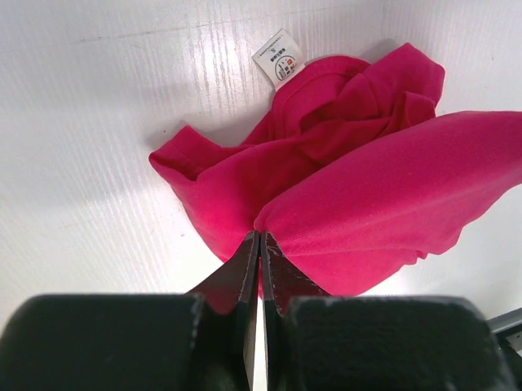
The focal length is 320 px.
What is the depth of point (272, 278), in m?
0.089
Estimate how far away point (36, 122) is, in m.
0.181
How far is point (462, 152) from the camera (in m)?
0.155
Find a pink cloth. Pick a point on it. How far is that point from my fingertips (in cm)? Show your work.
Where the fingertips would meet: at (259, 237), depth ≈ 14.9 cm
Pink cloth: at (356, 203), depth ≈ 15.3 cm
Ahead = object depth - fingertip depth = 15.3 - 14.9 = 0.4 cm
Right of the fingertips ≈ 4.6 cm
Down from the fingertips ≈ -1.6 cm
Straight-line distance = sqrt(ahead^2 + right^2 + down^2) = sqrt(0.4^2 + 4.6^2 + (-1.6)^2) = 4.9 cm
